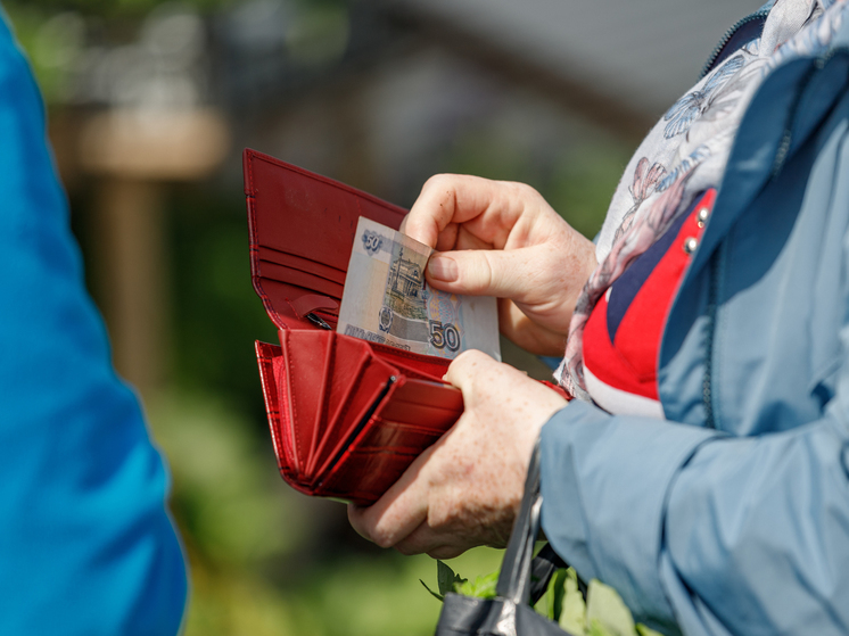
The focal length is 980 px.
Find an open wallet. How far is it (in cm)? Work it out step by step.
Pixel: (319, 364)
Edges: (278, 159), (377, 497)
Apparent size = sqrt((377 - 278)^2 + (497 - 159)^2) = 352 px
Real size: about 17.2 cm
Depth = focal length * real size / apparent size = 980 * 17.2 / 352 = 47.9 cm
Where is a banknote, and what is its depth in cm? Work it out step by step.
Pixel: (410, 299)
Edges: (349, 262), (500, 357)
Apparent size = sqrt((500 - 349)^2 + (357 - 262)^2) = 178 px
Real size: about 9.9 cm
Depth = focal length * real size / apparent size = 980 * 9.9 / 178 = 54.5 cm
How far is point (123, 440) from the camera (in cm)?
40.2
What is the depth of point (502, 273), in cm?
58.3
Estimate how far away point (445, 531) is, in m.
0.501
